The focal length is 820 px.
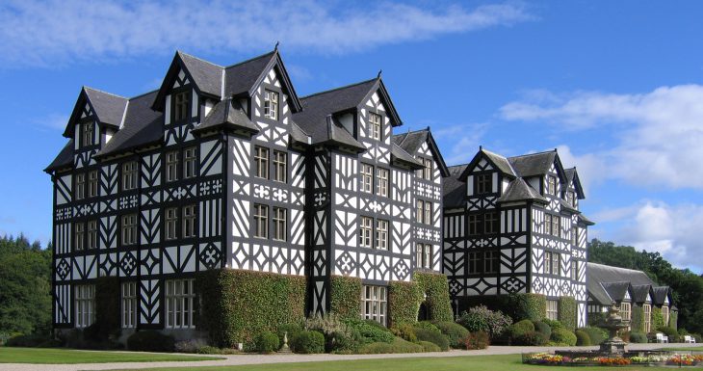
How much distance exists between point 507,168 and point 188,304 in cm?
2537

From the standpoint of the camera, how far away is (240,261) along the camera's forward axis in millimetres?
34906

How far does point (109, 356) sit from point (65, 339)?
46.1ft

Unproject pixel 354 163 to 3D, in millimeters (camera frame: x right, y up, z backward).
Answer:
(161, 1061, -39438)

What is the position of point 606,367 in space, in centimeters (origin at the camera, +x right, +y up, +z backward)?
(802, -573, -2592)

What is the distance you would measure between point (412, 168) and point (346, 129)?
507 cm

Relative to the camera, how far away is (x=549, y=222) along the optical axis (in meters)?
53.7

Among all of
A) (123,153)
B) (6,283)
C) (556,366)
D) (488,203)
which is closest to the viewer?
(556,366)

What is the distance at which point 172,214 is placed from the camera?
37438 millimetres

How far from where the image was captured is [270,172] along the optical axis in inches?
1447

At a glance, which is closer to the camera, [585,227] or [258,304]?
[258,304]

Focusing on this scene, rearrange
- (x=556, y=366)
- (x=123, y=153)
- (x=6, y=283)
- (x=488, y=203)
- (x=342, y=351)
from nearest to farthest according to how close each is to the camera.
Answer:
(x=556, y=366)
(x=342, y=351)
(x=123, y=153)
(x=488, y=203)
(x=6, y=283)

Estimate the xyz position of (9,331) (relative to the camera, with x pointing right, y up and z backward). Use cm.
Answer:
(-2568, -1098, -6178)

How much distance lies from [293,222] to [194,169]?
16.8 ft

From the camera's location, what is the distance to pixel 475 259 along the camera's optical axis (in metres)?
53.7

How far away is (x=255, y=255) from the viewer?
117 feet

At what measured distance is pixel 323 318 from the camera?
36219 mm

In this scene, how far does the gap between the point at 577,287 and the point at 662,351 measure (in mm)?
25905

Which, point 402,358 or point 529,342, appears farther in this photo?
point 529,342

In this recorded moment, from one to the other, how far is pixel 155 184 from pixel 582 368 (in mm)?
21445

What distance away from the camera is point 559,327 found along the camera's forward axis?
4953cm

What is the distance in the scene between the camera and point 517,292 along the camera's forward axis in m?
51.2

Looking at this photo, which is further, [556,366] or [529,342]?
[529,342]
